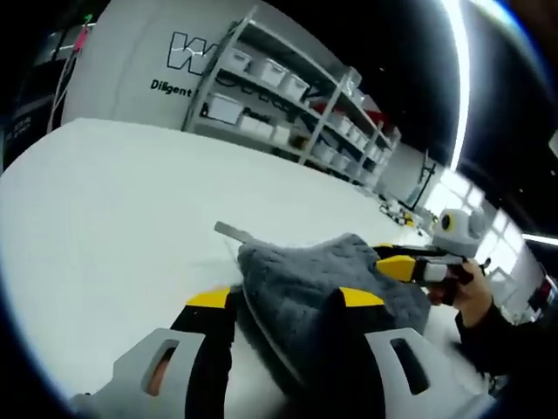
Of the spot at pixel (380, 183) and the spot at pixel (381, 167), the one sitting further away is the spot at pixel (380, 183).
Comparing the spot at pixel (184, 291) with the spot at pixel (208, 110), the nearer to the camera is the spot at pixel (184, 291).
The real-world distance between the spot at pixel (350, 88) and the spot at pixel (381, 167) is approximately 2.8 metres.
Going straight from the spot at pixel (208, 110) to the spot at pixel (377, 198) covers 1.9 metres.
